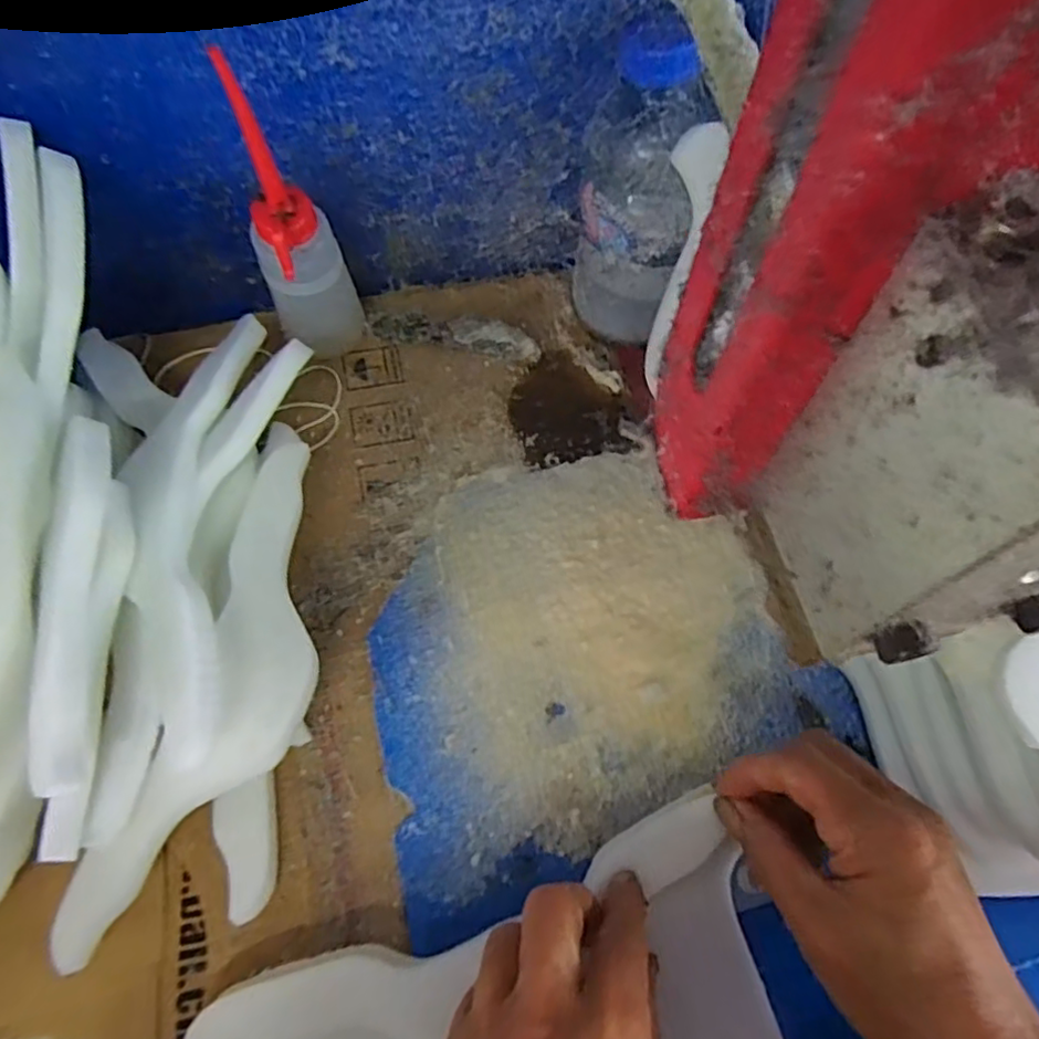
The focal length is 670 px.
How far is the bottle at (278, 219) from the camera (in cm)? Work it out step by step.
Opposite edges: (217, 48), (335, 355)
Real span ≈ 18.3 cm
Span in the image = sqrt((335 - 217)^2 + (355 - 48)^2) = 329 px
Distance from the camera = focal length * real span / span in the image = 670 * 18.3 / 329 = 37.3 cm
